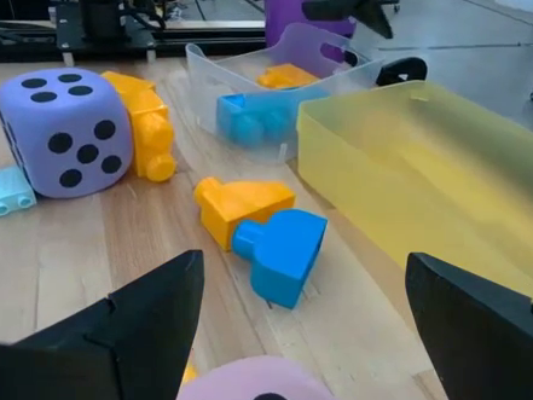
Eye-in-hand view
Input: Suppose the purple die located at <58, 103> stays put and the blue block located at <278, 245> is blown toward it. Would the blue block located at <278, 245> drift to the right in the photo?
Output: No
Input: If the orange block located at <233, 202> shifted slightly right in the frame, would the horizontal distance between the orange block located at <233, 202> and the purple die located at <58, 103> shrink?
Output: No
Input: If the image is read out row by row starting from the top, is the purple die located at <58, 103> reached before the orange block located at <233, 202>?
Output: Yes
